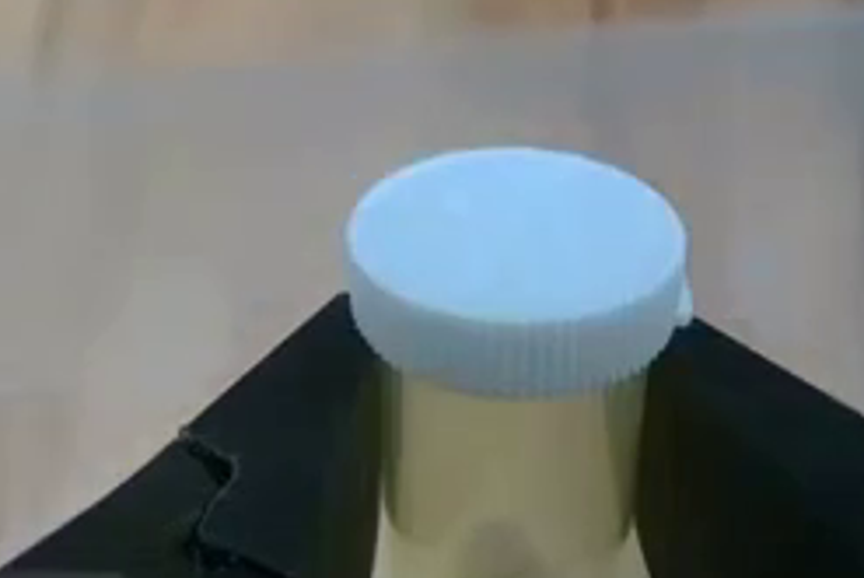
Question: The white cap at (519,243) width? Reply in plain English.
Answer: Looks like 0.9 inches.

